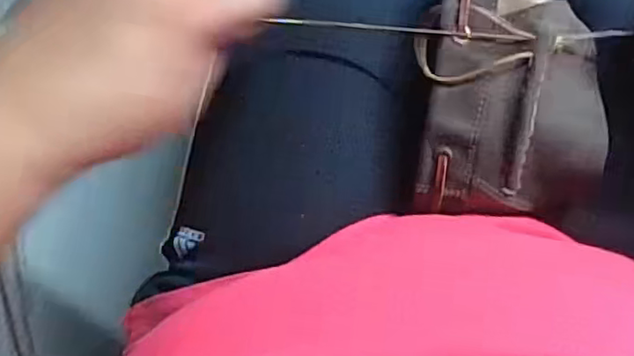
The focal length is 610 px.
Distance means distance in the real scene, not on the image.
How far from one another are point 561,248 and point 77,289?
497 millimetres

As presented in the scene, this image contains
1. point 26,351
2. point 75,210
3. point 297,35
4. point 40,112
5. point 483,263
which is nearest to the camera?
point 40,112

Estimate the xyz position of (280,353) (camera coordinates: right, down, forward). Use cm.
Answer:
(-1.2, 5.9, 20.1)

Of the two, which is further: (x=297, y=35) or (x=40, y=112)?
(x=297, y=35)

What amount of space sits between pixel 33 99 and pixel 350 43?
158mm

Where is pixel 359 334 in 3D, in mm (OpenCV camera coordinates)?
(15, 56, 216)

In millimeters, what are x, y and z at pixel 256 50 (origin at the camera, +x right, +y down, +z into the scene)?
(-30, -65, 316)

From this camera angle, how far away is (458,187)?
30.4cm

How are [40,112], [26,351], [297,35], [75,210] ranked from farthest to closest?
[75,210] > [26,351] > [297,35] > [40,112]

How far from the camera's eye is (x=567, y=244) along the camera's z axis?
0.29m

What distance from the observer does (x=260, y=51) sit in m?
0.32

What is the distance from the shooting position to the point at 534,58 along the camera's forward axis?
278 millimetres

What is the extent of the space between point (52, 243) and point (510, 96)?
474 millimetres

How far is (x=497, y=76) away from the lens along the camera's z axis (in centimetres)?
28.3

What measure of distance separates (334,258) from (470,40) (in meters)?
0.12

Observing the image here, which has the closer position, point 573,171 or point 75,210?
point 573,171

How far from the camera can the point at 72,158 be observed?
0.819ft

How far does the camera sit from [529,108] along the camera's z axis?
0.917ft

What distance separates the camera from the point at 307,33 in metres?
0.32

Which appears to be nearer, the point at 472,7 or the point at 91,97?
the point at 91,97

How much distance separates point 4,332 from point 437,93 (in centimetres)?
44.6

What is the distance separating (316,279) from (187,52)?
0.11 meters

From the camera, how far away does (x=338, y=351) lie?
203mm
